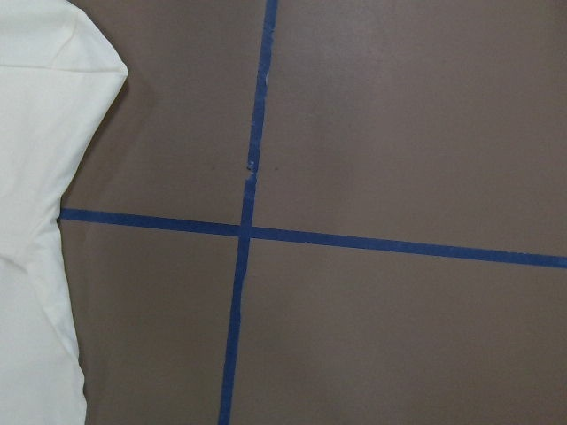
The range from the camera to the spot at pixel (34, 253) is 34.3 cm.
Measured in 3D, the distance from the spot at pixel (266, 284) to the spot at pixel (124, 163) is 16.1 cm.
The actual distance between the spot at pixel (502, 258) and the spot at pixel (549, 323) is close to 7.1 cm.
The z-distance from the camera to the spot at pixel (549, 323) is 35.8 cm.
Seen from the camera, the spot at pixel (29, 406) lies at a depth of 34.6 cm.
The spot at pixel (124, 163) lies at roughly 35.4 cm from the camera.
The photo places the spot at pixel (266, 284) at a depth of 35.4 cm.
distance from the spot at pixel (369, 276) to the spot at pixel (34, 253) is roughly 28.4 cm
